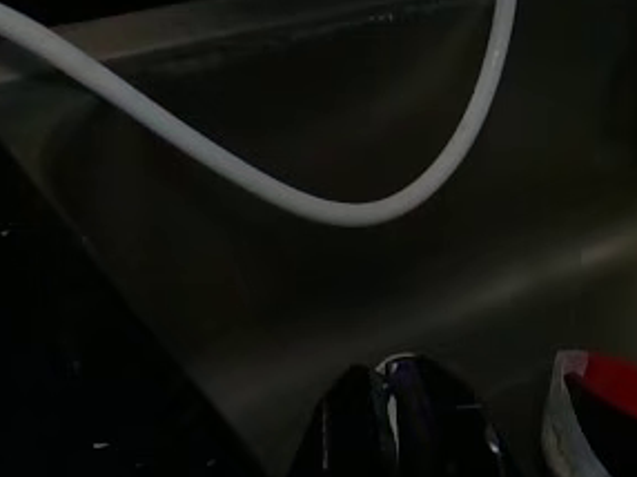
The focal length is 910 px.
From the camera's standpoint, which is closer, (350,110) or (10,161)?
(10,161)

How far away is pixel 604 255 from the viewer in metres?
0.569

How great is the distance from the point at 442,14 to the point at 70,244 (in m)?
0.290

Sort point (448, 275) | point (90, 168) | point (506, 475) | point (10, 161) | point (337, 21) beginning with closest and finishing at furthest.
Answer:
point (506, 475) < point (10, 161) < point (90, 168) < point (337, 21) < point (448, 275)

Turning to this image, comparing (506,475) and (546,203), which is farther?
(546,203)

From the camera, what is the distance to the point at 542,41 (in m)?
0.490

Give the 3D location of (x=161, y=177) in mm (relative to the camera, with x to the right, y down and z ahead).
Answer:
(-65, -26, 371)

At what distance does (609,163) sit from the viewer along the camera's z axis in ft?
1.849

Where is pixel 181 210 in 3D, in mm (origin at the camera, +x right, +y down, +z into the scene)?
(-60, -13, 388)

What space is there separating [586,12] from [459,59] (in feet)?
0.303

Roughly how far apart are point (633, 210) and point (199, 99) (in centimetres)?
32.7

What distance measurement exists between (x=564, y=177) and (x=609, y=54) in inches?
2.94

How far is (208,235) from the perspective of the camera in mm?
405

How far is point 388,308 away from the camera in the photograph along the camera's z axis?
0.492 meters

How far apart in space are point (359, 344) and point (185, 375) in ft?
1.044

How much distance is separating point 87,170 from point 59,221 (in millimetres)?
133

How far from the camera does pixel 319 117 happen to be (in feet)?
1.383

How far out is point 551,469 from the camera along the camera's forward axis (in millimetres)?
414

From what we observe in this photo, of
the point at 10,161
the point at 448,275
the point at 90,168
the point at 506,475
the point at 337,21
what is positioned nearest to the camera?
the point at 506,475

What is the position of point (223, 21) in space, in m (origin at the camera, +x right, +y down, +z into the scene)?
(-0.041, -0.093, 0.384)

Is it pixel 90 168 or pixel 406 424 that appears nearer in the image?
pixel 406 424

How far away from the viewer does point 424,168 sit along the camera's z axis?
476 millimetres

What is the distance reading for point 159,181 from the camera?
0.371 m
